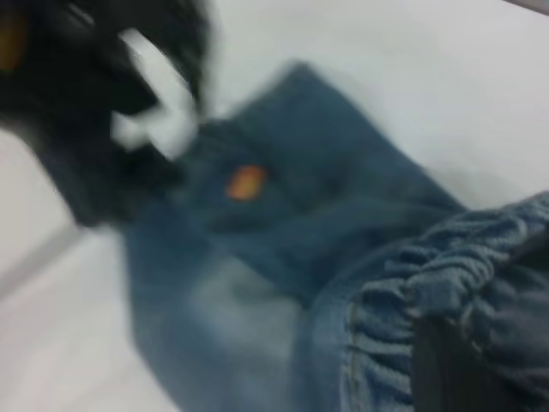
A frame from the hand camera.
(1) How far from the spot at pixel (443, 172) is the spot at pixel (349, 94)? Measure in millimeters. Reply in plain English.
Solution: Estimated: 91 millimeters.
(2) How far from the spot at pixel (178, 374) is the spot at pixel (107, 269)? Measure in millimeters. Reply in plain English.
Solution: Estimated: 109 millimeters.
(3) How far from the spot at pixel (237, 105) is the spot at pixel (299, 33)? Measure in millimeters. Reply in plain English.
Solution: Estimated: 73 millimeters.
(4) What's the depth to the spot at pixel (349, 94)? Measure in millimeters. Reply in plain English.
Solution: Roughly 378 millimeters from the viewpoint.
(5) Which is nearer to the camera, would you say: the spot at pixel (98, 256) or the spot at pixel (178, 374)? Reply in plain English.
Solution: That's the spot at pixel (178, 374).
